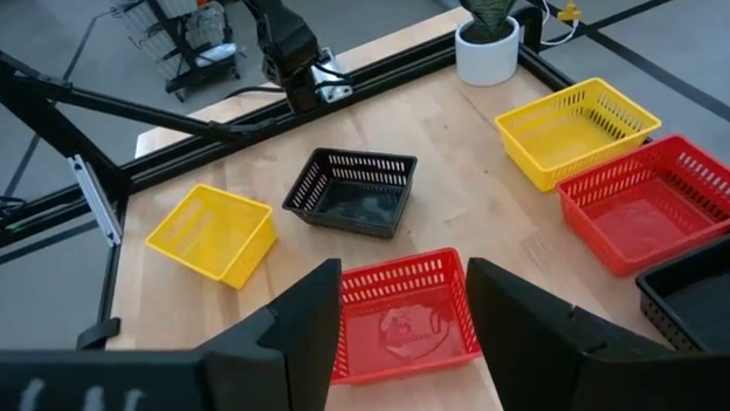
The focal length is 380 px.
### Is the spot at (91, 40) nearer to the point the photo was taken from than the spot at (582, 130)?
No

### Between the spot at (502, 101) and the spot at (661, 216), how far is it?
0.27 metres

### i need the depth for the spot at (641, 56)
1.74 metres

